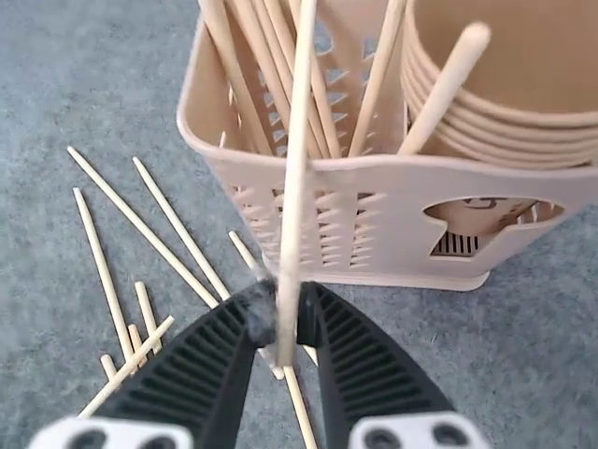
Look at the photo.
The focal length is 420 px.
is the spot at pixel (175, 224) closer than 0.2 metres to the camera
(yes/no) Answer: no
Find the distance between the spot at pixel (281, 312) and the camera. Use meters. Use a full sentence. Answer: From the viewpoint of this photo, the spot at pixel (281, 312) is 0.12 metres away.
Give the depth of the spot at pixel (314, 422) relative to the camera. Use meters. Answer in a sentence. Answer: The distance from the camera to the spot at pixel (314, 422) comes out to 0.24 metres.
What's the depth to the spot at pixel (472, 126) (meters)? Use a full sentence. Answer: The distance between the lens and the spot at pixel (472, 126) is 0.12 metres.
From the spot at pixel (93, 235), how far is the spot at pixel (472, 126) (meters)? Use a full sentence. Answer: Measured point to point, the spot at pixel (93, 235) and the spot at pixel (472, 126) are 0.26 metres apart.
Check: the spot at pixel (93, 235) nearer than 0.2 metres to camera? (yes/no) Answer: no
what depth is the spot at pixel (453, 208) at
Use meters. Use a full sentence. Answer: The camera is separated from the spot at pixel (453, 208) by 0.16 metres.
